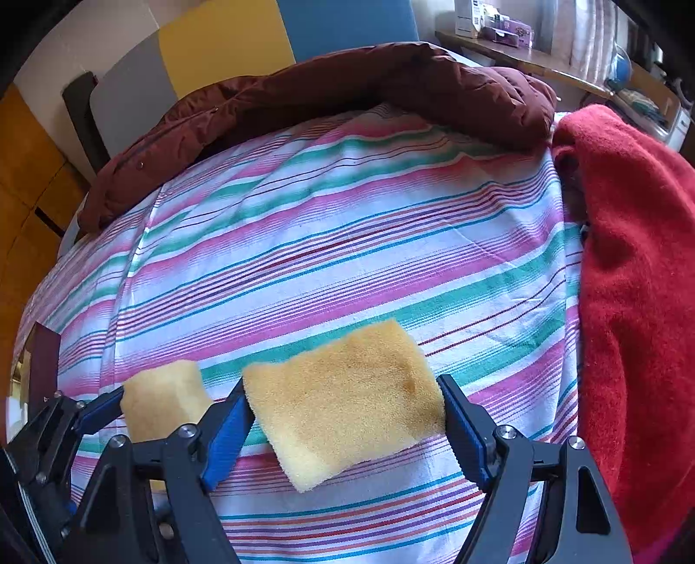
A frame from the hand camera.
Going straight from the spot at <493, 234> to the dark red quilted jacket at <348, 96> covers 23.2 cm.
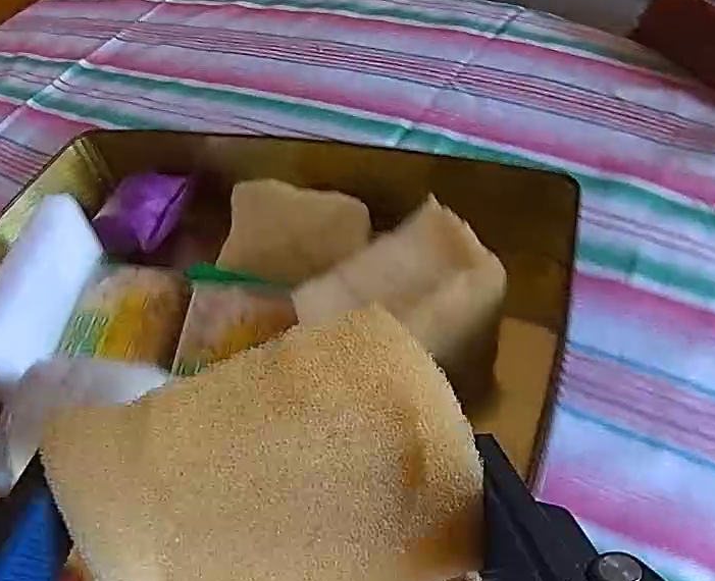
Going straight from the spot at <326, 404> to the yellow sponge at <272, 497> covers 1.9 cm.
